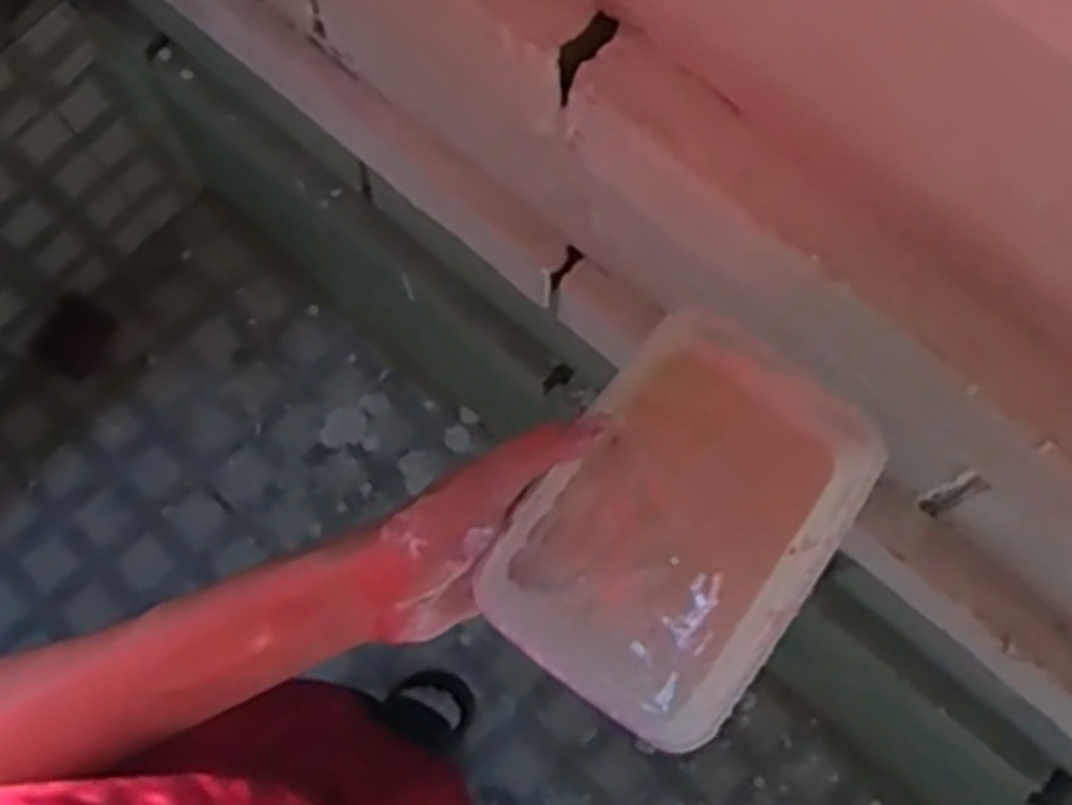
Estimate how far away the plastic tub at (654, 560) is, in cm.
45.3
